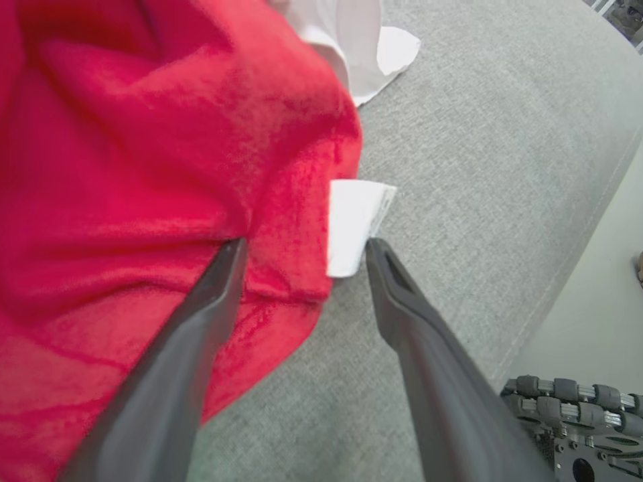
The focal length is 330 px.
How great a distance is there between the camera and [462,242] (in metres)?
0.136

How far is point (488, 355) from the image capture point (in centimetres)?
12.6

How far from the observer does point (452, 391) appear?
0.214ft

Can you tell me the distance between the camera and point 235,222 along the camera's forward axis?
3.82 inches

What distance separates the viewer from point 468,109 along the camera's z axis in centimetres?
16.8

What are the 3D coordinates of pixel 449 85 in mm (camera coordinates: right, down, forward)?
(65, -80, 169)

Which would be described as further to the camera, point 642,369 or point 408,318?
point 642,369

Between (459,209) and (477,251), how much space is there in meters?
0.019

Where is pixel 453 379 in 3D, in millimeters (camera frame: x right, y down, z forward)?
(26, 27, 66)

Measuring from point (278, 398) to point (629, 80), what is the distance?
393 millimetres

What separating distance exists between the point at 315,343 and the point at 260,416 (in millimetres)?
25

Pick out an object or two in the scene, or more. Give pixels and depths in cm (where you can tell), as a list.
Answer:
- red cloth (102, 168)
- tag (353, 224)
- roller wheel (591, 408): 32.6 cm

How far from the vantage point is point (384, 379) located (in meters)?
0.104

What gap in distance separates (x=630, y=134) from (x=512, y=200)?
0.588ft

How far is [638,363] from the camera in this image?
1.843 feet

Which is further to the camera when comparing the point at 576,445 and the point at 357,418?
the point at 576,445

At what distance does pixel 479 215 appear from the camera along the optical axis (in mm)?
146
